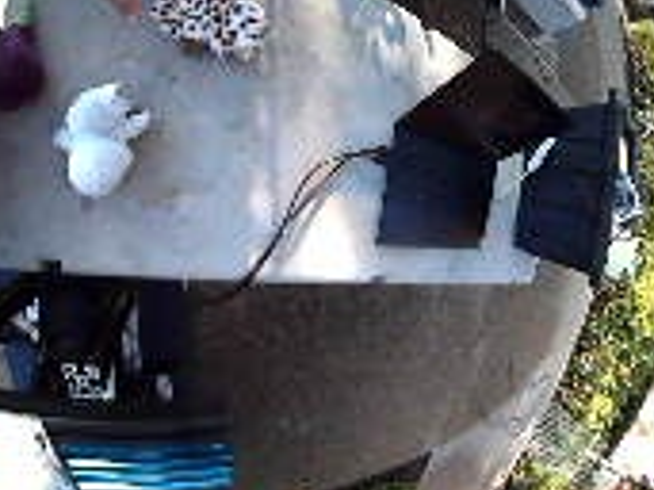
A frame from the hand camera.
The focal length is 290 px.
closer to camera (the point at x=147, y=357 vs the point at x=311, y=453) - The point at x=147, y=357.
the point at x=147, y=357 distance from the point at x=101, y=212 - 38 cm.
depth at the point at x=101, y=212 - 36 cm.
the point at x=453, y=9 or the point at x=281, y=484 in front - The point at x=453, y=9.
